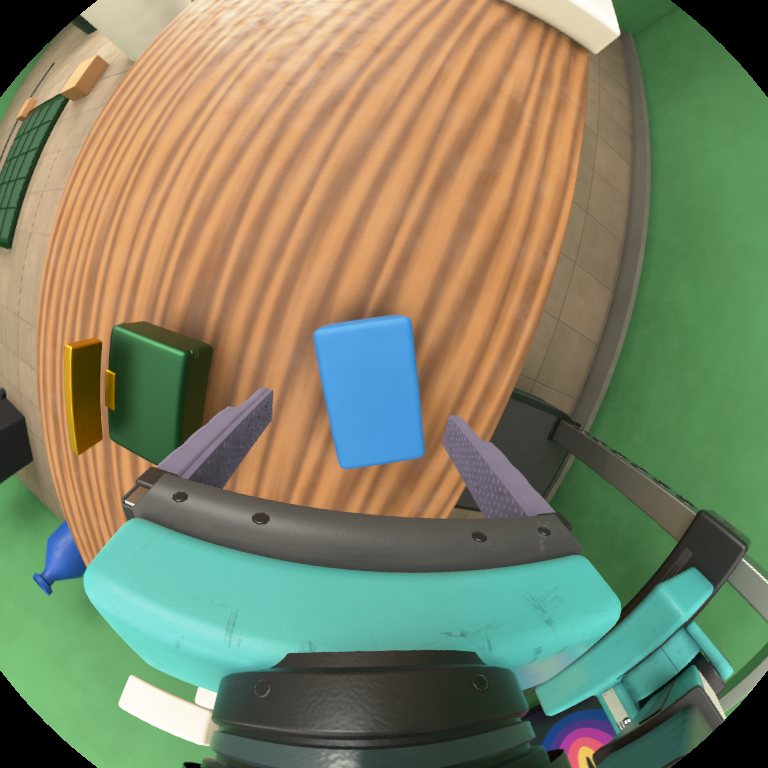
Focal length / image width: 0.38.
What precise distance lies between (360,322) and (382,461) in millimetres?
153

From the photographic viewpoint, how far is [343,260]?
33.0 cm

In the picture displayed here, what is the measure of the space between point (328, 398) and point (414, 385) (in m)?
0.09

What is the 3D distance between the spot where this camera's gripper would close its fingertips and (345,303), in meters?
0.19

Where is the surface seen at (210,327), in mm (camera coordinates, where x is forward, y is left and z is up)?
(335, 233, 76)

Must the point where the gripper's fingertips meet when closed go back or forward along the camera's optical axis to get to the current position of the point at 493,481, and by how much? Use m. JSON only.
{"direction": "back", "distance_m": 0.076}

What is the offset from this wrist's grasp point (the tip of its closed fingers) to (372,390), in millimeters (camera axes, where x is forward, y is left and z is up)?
(86, -5, 18)

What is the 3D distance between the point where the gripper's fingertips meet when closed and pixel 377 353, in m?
0.10

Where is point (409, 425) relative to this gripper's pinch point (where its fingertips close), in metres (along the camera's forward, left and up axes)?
(0.099, -0.044, -0.019)

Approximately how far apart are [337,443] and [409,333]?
13.9 cm

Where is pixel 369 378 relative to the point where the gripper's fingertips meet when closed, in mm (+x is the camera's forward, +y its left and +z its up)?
(82, -3, 30)

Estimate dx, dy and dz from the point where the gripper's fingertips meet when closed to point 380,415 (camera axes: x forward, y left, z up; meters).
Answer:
(0.093, -0.013, -0.008)

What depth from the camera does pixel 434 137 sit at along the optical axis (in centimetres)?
29.0

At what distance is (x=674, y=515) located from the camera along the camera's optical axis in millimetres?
377

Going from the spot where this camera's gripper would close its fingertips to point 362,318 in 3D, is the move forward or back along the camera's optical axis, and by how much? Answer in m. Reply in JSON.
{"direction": "forward", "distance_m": 0.144}

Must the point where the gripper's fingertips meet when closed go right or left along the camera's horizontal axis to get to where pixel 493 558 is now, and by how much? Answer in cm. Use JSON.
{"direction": "right", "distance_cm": 4.5}

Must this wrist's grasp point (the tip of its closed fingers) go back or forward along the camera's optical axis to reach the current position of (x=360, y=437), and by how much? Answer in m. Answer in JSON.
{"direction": "forward", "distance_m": 0.098}

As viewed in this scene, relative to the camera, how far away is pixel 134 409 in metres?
0.25

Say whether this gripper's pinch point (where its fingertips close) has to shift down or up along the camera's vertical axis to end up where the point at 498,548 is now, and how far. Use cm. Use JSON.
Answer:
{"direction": "down", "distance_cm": 2.0}

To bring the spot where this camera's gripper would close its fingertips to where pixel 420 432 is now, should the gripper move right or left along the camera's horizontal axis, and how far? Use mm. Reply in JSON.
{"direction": "right", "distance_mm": 57}
